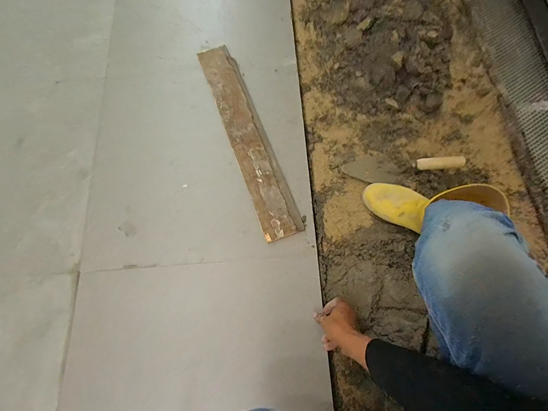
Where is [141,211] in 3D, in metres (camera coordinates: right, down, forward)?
(-0.363, 0.018, 0.783)

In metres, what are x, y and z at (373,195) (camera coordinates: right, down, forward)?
(0.273, -0.027, 0.749)

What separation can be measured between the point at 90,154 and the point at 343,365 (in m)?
0.894

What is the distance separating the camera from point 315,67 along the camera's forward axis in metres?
0.914

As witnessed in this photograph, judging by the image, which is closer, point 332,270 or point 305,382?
point 305,382

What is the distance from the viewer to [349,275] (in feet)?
2.251

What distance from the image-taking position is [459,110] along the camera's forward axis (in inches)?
33.02

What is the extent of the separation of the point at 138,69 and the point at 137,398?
36.40 inches

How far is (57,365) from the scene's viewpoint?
0.646m

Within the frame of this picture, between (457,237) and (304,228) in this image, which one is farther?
(304,228)

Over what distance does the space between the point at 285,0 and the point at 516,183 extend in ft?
3.001

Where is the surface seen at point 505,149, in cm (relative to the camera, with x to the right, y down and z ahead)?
(67.0, -16.1, 78.6)

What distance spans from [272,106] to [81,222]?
613 mm

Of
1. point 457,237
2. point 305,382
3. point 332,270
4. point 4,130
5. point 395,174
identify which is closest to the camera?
point 457,237

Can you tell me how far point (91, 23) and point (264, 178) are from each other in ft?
2.777

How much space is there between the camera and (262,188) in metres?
0.752

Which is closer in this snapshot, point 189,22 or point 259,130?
point 259,130

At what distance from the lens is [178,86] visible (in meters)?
0.898

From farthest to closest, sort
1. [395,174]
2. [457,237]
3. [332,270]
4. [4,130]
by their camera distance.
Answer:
[4,130], [395,174], [332,270], [457,237]

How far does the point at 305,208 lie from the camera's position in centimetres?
73.1

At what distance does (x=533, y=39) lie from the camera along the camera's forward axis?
860 mm

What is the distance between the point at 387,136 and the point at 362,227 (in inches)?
11.81

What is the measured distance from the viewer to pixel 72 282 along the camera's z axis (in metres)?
0.700
